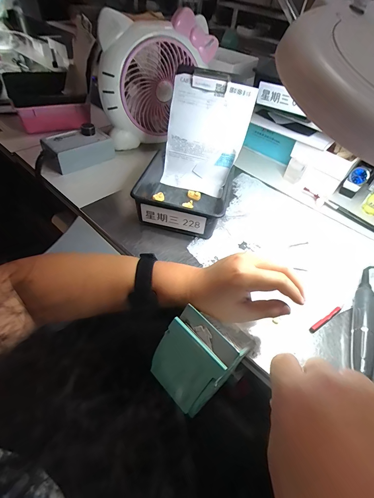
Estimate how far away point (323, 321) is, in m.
0.39
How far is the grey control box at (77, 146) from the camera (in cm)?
57.8
